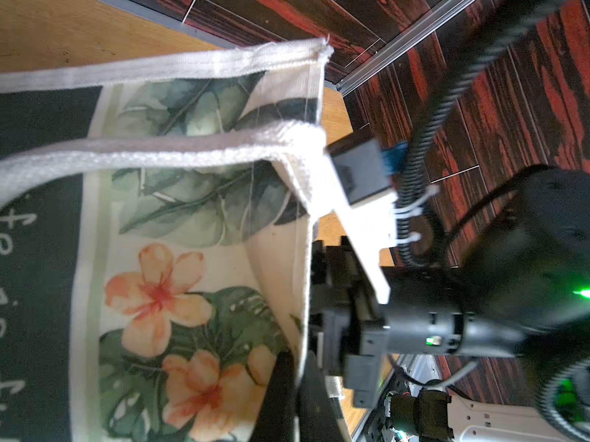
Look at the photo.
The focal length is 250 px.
Query: Which of the surface at (145, 406) or the surface at (447, 43) is the shorter distance from the camera?
Result: surface at (145, 406)
Query: what is distance of the surface at (519, 279) to the camera
I need it in inches. Leave out the unit.
Result: 4.6
Query: The surface at (169, 377) or the surface at (566, 34), farther from camera?
Result: surface at (566, 34)
Query: Calculate the distance from the surface at (145, 406) to the surface at (519, 279). I need it in inches. Leave out the unit.
Result: 6.7
Query: At what distance from the camera does the surface at (183, 396) appear? I need it in inches. Leave out the unit.
Result: 3.8
Query: Estimate the distance between the camera and the surface at (220, 347). I need it in inches. Leave out the unit.
Result: 3.9
